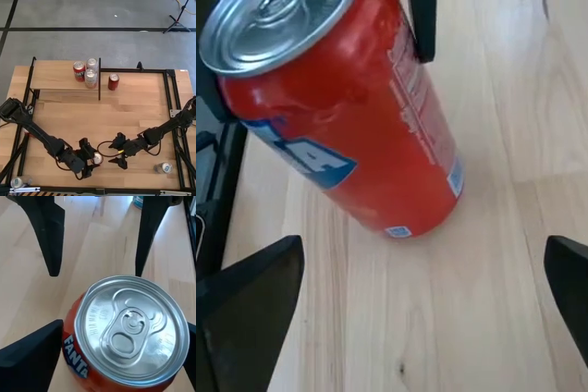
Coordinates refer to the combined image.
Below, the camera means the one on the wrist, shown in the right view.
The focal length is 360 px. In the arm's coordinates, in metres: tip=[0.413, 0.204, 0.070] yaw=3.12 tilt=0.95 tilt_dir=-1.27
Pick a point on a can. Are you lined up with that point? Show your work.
Can: at (341, 121)
Spot straight below the gripper: (475, 304)
Gap right in the picture ≈ -0.017 m
Gap up in the picture ≈ 0.036 m
Picture right, in the arm's axes = (cos(yaw), sin(yaw)) = (cos(3.12), sin(3.12)) = (-1.000, 0.022)
Picture up, in the arm's axes = (-sin(yaw), cos(yaw)) = (-0.022, -1.000)
Move = gap right × picture right + gap up × picture up = -0.017 × (-1.000, 0.022) + 0.036 × (-0.022, -1.000) = (0.016, -0.036) m
Target = tip + move = (0.413, 0.204) + (0.016, -0.036) = (0.429, 0.168) m
Distance to move = √(0.016² + (-0.036)²) = 0.039 m
Lined up (within 0.02 m)? 0.039 ≥ 0.02, so no
